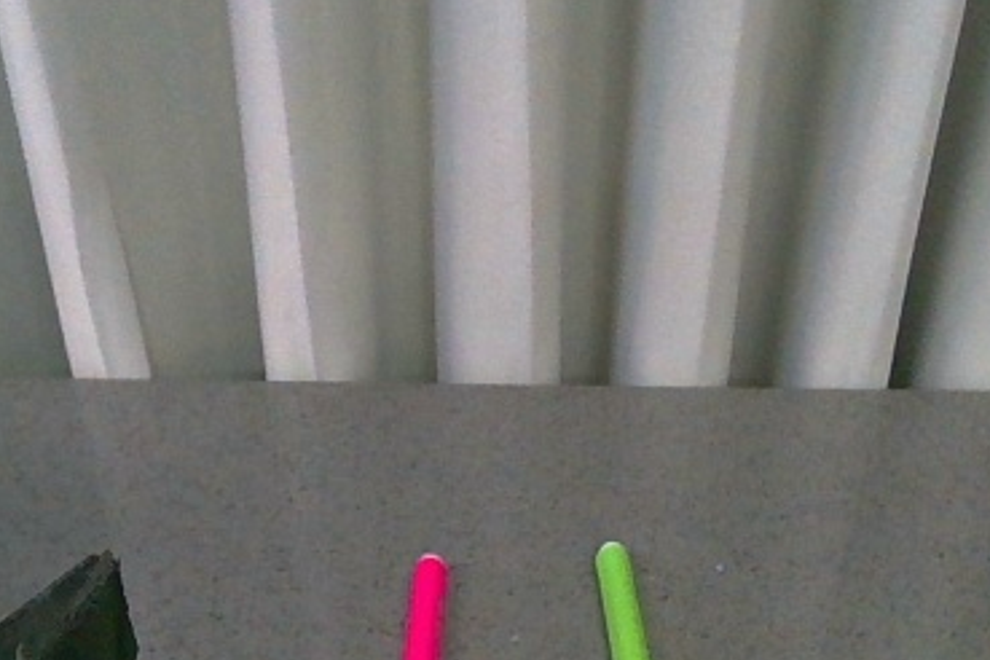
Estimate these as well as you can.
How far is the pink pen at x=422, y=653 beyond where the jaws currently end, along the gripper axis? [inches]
9.6 in
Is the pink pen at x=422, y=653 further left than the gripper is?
yep
